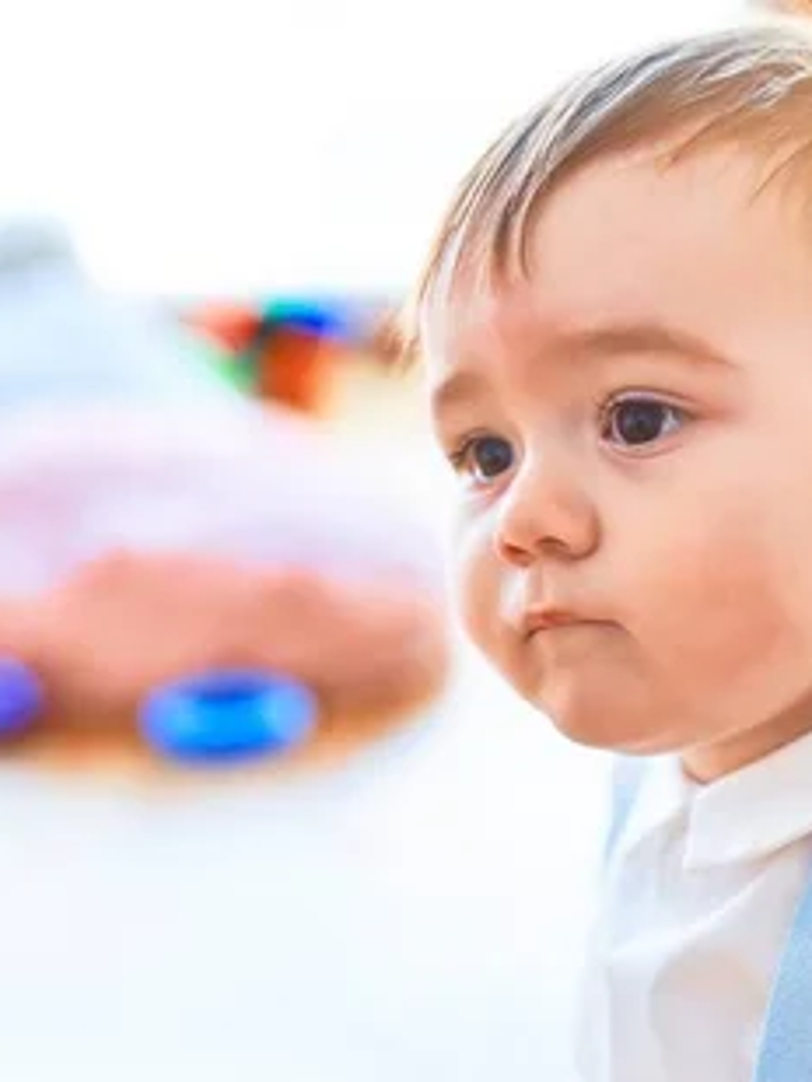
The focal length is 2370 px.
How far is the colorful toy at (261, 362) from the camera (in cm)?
236.1
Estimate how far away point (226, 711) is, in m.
1.627
